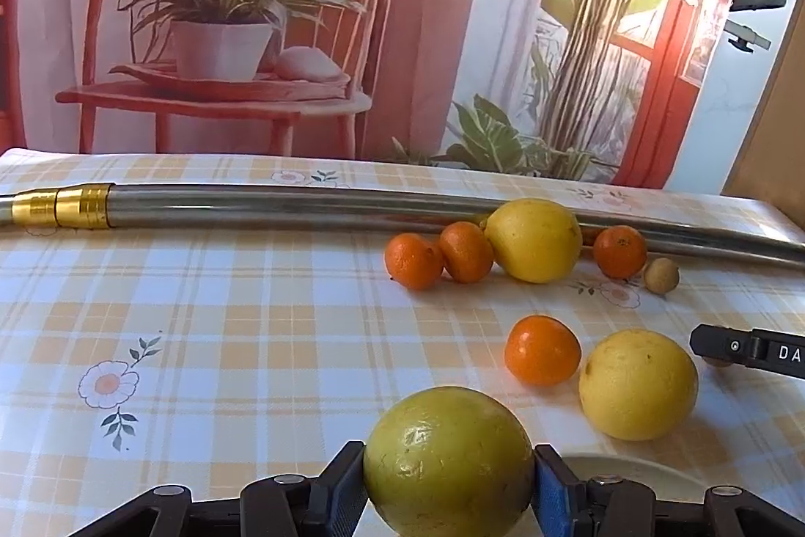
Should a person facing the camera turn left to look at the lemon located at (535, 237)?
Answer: yes
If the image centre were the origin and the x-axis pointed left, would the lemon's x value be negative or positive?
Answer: negative
